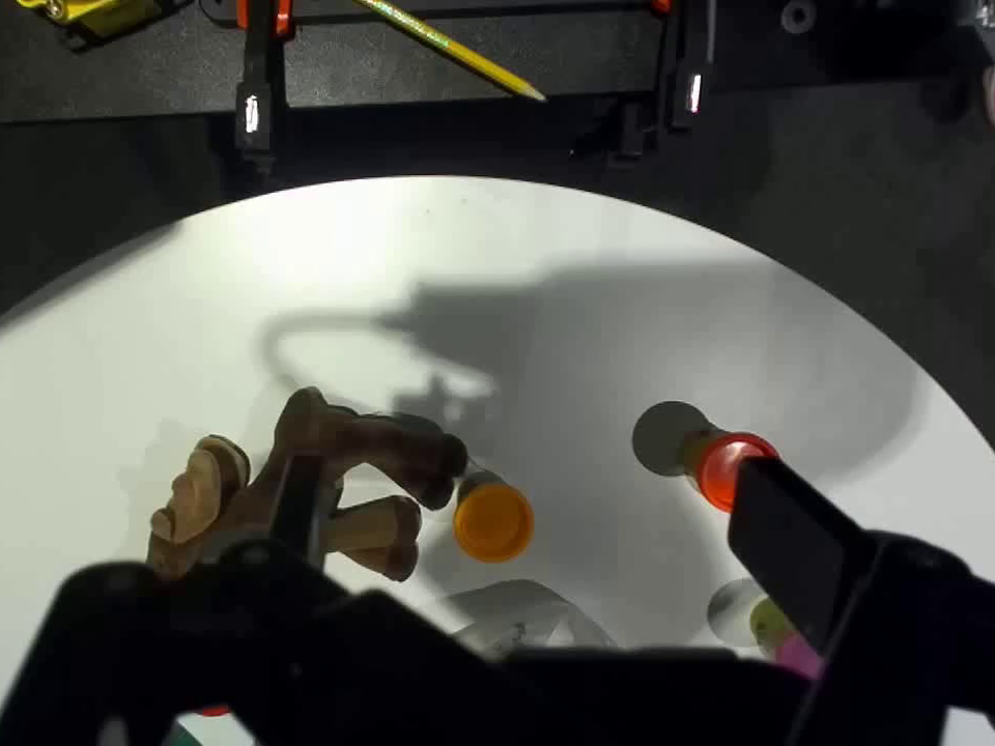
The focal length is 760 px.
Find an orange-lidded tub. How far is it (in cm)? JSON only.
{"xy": [494, 523], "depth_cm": 47.2}
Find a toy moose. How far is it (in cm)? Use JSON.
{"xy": [333, 437], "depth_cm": 47.4}
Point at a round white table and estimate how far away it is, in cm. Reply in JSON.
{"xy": [63, 393], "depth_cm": 52.1}
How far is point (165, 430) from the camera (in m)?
0.53
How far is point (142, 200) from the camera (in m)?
1.25
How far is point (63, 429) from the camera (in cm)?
52.5
